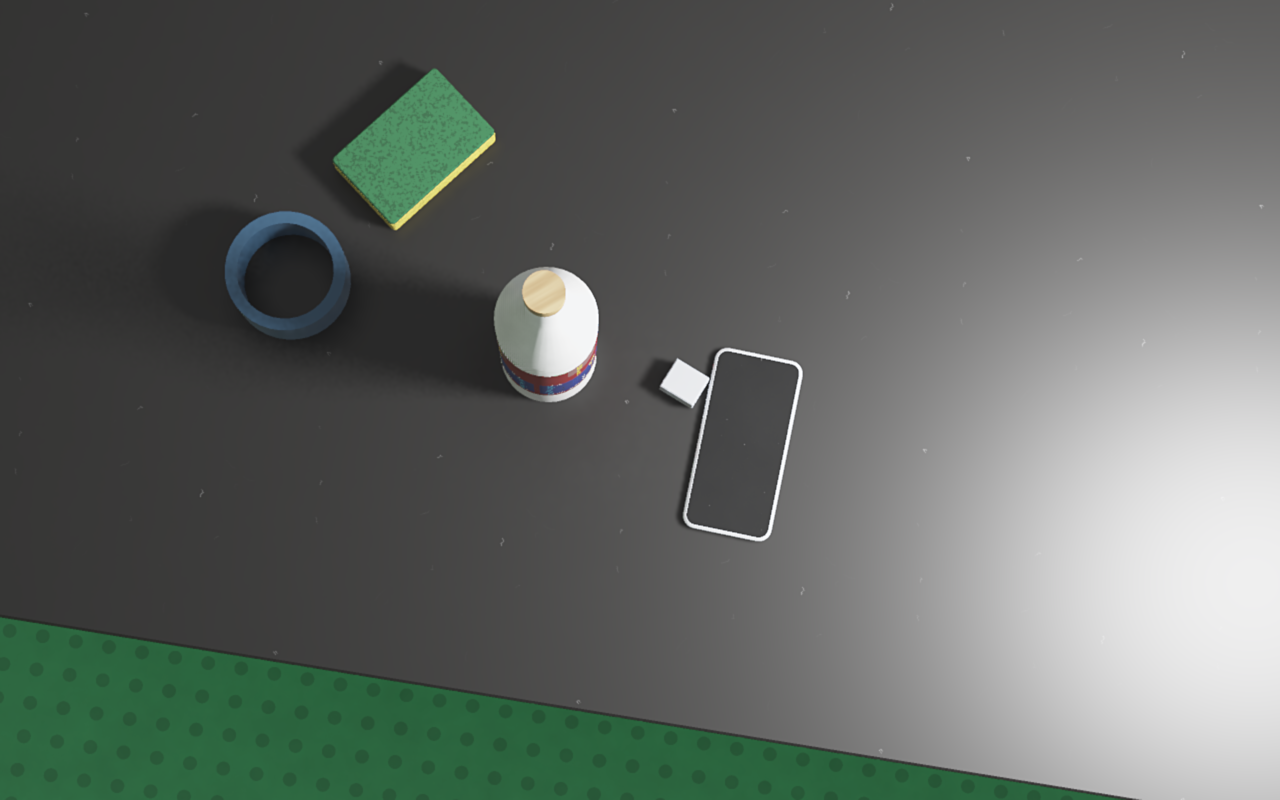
**Question:** Need depth of point column 531, row 376 from the camera. [m]
**Answer:** 1.98 meters

**Question:** How far does the sponge at column 414, row 149 lie from the point of view of this shot, in m?
**Answer:** 2.11 meters

**Question:** Let me check the distance from the sponge at column 414, row 149 to point column 340, row 294. [m]
**Answer:** 0.13 meters

**Question:** Camera distance of point column 1152, row 19, in m?
**Answer:** 2.16 meters

**Question:** So how far away from us is point column 340, row 294 in this picture, in m?
**Answer:** 2.07 meters

**Question:** Tell me if the block at column 684, row 383 is beyond 1 meter from the camera.
**Answer:** Yes

**Question:** What's the range from the camera to the bottle at column 547, row 333, in m?
**Answer:** 1.89 meters

**Question:** What's the distance from my viewpoint to point column 29, row 215, in m?
**Answer:** 2.12 meters

